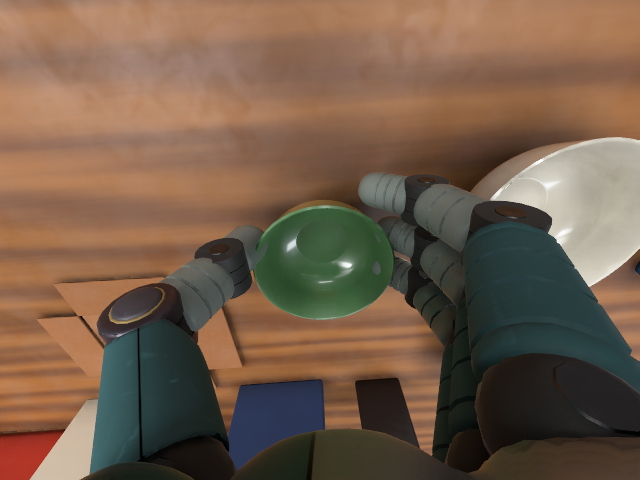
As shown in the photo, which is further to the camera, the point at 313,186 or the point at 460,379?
the point at 313,186

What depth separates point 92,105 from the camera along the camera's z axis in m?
0.19

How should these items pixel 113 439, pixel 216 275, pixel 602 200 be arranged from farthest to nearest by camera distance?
pixel 602 200 > pixel 216 275 > pixel 113 439

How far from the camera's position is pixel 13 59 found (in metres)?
0.17

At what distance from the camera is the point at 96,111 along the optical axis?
0.630 ft

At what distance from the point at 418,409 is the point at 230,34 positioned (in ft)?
1.90

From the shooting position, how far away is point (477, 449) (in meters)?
0.07

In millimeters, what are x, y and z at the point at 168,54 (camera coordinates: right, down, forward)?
(-107, -131, 176)

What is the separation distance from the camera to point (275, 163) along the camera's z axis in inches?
8.54

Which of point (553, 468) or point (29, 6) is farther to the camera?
point (29, 6)

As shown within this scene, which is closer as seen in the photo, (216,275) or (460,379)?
(460,379)

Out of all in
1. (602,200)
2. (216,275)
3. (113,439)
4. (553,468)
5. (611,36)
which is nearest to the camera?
(553,468)

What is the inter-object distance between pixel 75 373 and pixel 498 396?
52.4cm

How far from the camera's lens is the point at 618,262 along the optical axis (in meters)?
0.21

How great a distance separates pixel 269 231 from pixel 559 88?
0.25 meters

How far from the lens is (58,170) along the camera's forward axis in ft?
0.70

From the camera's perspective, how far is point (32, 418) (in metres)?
0.42

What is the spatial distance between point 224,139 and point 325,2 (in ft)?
0.39

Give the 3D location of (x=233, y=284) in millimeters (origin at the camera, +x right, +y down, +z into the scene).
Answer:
(-55, 28, 157)

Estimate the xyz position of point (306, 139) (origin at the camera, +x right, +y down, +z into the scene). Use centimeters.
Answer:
(-1.1, -8.4, 20.8)

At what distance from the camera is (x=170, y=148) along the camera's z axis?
20.8cm

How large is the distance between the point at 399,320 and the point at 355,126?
0.804 ft

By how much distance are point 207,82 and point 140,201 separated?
125mm
